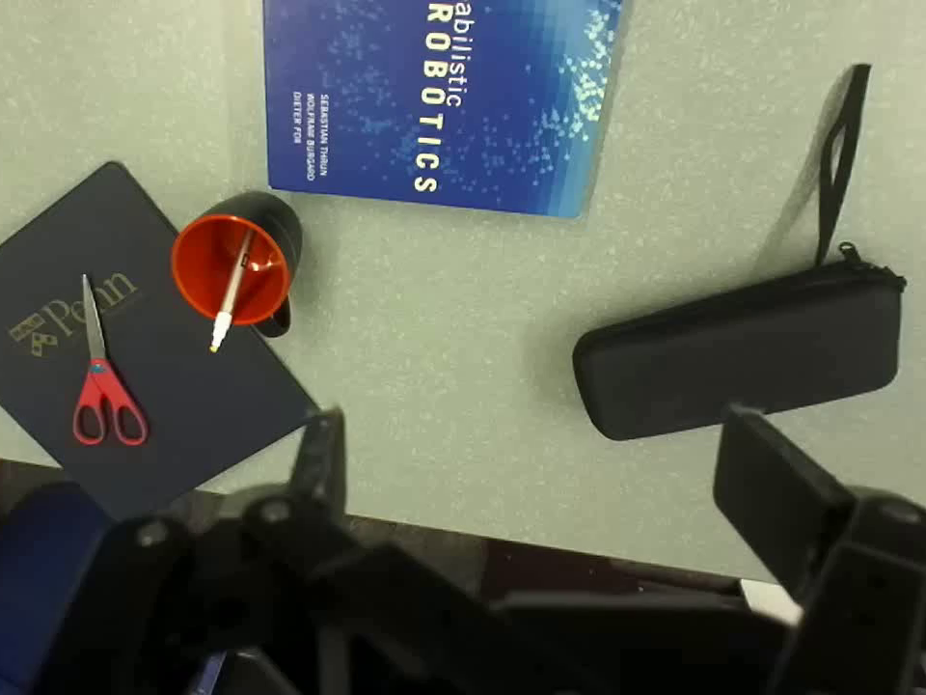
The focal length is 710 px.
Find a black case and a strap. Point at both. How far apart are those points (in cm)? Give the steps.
Black case: pixel (745, 351), depth: about 53.6 cm
Strap: pixel (830, 208), depth: about 51.9 cm
Gap across the image: about 11.8 cm
Depth gap = 53.6 - 51.9 = 1.7 cm
Total distance = sqrt(gap across the image^2 + depth gap^2) = sqrt(11.8^2 + 1.7^2) = 11.9 cm
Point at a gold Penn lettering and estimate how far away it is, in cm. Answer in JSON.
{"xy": [118, 287], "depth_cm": 62.7}
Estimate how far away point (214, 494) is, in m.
0.775
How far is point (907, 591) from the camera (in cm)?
8.9
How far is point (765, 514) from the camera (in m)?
0.140
